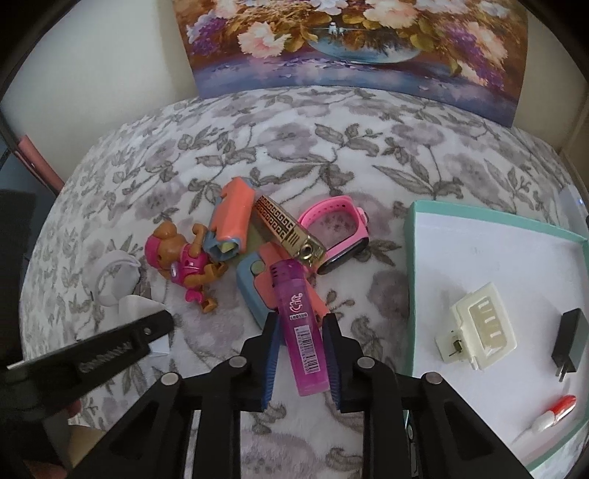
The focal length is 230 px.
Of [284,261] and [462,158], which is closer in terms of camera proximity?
[284,261]

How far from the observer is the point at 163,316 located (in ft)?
0.486

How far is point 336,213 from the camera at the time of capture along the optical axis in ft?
0.603

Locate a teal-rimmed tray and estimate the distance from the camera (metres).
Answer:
(490,217), 0.137 metres

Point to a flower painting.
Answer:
(350,41)

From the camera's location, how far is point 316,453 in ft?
0.368

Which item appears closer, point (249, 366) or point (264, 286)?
point (249, 366)

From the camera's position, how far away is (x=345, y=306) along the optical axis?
0.153 metres

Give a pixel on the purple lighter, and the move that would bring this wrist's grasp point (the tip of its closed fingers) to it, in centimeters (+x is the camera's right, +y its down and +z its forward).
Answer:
(302, 328), offset (0.1, 0.1, -1.1)

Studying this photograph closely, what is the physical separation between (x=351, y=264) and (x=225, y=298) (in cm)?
9.9

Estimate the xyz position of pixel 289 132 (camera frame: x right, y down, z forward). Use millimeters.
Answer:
(-10, -149, 237)

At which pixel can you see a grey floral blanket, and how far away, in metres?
[331, 147], 0.216 metres

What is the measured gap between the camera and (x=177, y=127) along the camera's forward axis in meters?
0.302

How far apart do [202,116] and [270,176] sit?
0.745ft

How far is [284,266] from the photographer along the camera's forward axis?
134 millimetres

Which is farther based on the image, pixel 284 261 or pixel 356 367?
pixel 284 261

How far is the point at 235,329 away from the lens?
156 millimetres

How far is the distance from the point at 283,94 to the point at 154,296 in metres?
0.332

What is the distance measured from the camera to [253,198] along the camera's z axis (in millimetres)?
174

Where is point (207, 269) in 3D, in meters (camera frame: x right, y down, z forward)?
(-0.064, 0.007, 0.151)

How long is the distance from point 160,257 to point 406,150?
25.9 cm
